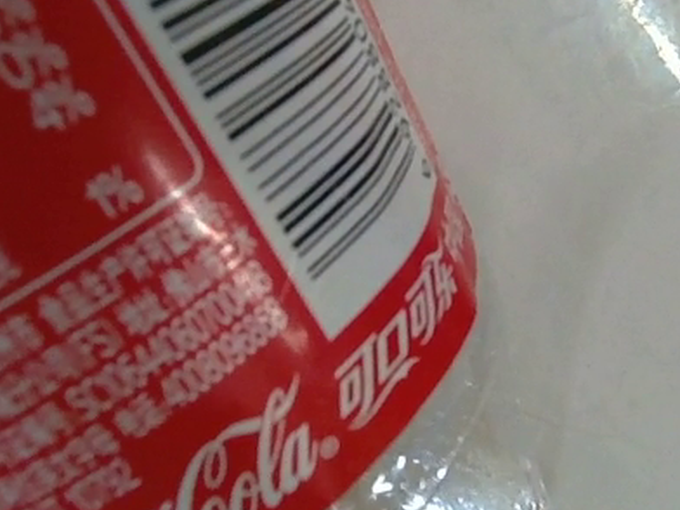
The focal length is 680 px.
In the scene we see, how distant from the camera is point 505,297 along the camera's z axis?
11.1cm

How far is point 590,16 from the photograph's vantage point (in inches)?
3.88

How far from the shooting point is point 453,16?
94mm

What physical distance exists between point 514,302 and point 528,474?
3.6 cm

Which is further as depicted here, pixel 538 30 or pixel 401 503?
pixel 401 503

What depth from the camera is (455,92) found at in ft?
0.319

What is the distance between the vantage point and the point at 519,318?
113 millimetres

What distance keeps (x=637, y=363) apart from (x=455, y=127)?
60mm

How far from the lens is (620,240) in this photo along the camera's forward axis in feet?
0.372

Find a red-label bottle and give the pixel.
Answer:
(85, 261)

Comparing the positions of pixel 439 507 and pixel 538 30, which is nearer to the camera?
pixel 538 30

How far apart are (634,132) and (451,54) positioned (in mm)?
35

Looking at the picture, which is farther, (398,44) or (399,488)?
(399,488)

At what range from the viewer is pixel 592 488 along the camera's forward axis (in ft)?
0.429

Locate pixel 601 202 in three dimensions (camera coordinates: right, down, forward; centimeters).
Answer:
(4.3, -0.9, 11.0)

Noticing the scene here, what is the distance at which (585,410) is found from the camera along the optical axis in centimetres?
12.4

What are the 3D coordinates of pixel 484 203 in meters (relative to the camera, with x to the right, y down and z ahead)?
(0.022, -0.008, 0.104)
